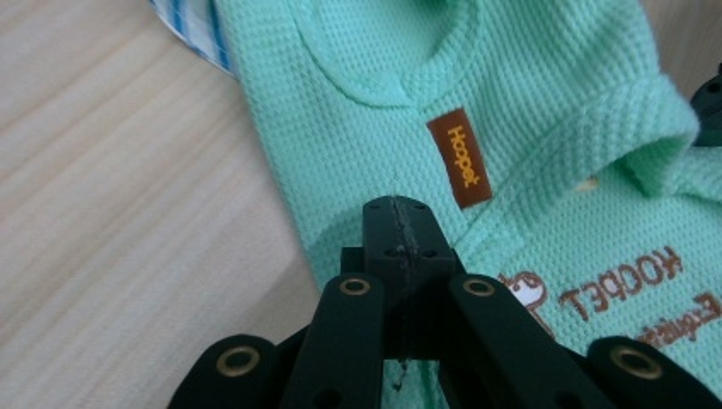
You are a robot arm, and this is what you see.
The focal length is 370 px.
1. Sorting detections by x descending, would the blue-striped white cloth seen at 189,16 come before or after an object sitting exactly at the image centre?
After.
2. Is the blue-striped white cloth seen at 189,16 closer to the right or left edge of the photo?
Left.
